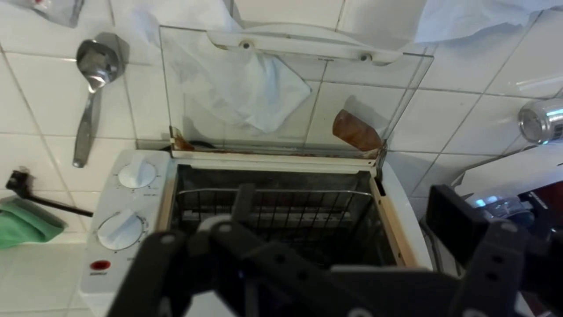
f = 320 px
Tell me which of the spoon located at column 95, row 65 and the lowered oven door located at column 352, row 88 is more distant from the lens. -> the lowered oven door
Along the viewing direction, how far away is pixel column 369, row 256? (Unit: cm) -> 45.2 centimetres
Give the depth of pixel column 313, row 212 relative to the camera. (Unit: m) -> 0.507 metres
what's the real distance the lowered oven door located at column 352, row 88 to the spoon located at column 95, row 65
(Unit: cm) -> 28.6 centimetres
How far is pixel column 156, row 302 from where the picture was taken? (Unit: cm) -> 8.2 centimetres
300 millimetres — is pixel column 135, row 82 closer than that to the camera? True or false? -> false
